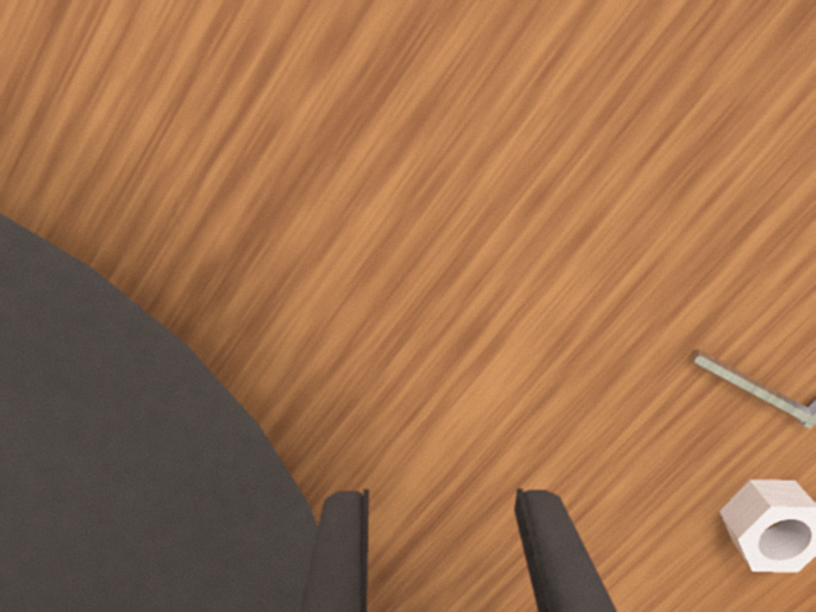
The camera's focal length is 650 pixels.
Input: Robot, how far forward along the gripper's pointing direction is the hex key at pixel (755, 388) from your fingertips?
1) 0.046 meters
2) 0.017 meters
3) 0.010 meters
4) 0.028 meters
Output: 1
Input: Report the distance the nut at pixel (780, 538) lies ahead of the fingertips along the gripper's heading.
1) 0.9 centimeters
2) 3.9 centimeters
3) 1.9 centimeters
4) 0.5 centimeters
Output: 2
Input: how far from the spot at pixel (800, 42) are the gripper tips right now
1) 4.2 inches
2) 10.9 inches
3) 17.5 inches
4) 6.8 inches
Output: 1
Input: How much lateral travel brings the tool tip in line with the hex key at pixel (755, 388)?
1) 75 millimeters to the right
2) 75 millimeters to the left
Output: 1
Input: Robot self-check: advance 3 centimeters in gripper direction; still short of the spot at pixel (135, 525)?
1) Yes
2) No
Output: 1
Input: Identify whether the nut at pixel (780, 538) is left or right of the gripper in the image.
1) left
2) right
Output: 2
